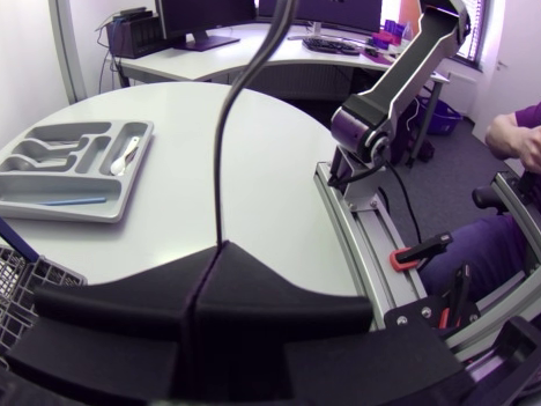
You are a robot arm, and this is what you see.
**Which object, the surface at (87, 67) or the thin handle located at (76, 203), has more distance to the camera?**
surface at (87, 67)

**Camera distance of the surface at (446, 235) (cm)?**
31.1

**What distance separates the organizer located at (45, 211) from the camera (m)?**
0.295

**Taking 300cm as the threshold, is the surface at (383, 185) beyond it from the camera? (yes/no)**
No

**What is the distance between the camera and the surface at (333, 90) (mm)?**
2271

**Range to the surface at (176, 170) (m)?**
0.457

